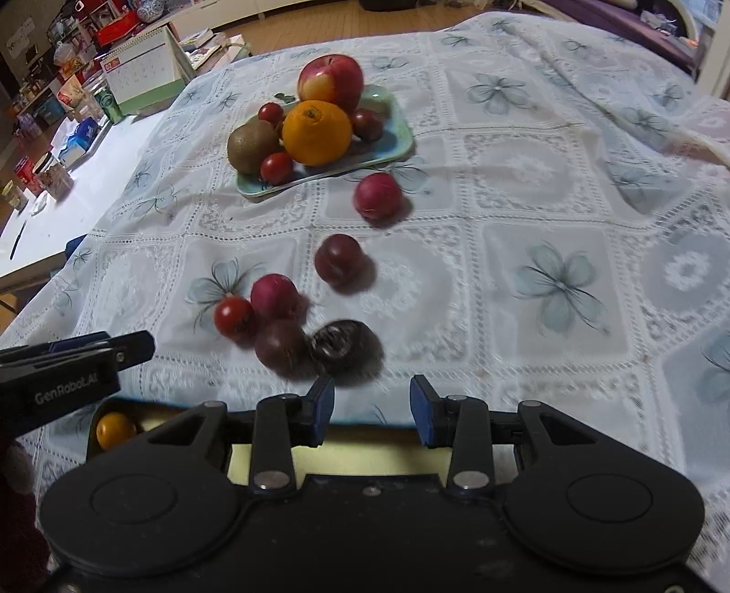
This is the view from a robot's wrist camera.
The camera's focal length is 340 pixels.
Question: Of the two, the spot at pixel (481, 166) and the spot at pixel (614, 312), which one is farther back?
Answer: spot at pixel (481, 166)

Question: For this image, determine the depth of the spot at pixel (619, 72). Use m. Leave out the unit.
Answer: 0.355

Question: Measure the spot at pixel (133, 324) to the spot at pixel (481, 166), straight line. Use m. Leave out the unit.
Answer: 0.359

